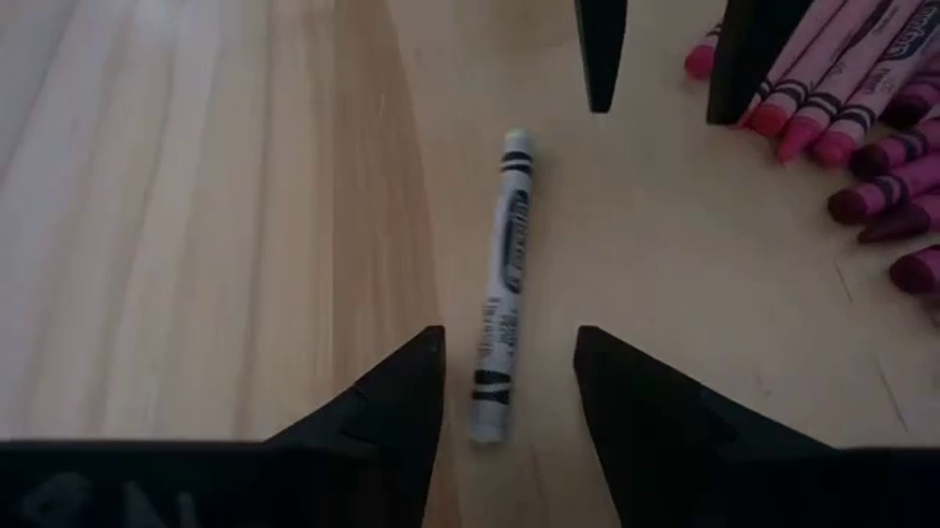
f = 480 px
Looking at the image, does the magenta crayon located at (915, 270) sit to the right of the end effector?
Yes
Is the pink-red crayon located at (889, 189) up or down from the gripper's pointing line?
For pointing at the pink-red crayon located at (889, 189), the required vertical shift in the gripper's own frame is up.
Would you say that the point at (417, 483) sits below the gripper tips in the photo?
Yes.
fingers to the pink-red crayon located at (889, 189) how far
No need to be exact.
Right now, the pink-red crayon located at (889, 189) is 9 centimeters from the gripper tips.
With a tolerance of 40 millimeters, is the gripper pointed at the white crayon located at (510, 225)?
Yes
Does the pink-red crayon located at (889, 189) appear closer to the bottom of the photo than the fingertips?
No.
